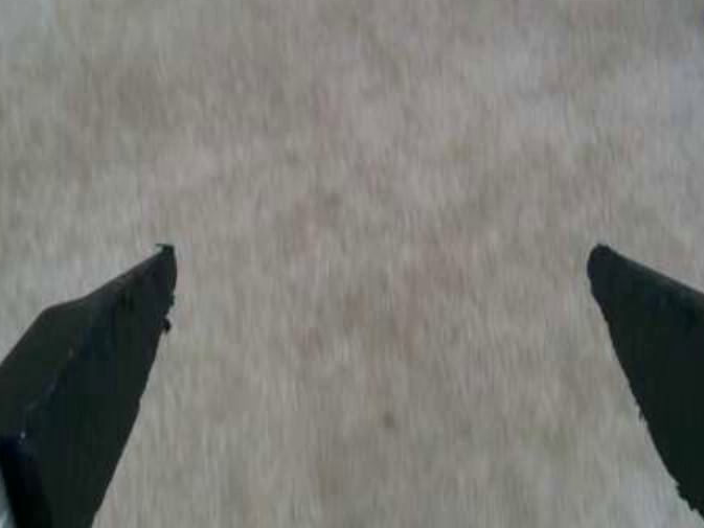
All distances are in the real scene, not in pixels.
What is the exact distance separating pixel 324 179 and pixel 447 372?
16.6 cm

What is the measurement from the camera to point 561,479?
1.189 feet

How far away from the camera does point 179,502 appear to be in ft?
1.08

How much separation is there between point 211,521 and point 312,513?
6.5 centimetres

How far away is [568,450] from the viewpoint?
372 mm

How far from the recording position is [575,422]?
1.247 feet

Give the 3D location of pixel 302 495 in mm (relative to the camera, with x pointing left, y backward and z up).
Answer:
(33, -339, -115)

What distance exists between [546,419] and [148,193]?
34.9cm

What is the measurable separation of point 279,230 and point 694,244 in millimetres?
366

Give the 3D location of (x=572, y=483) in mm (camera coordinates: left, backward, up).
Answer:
(-156, -362, -117)

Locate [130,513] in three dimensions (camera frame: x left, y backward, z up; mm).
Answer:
(143, -325, -121)

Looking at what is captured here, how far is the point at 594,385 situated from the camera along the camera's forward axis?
0.39 meters

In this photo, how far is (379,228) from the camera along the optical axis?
435mm

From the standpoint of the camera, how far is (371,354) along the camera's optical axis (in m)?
0.39

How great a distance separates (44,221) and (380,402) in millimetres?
294

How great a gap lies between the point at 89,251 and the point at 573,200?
1.375ft

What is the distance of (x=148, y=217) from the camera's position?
423 mm

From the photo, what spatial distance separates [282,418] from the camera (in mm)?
360
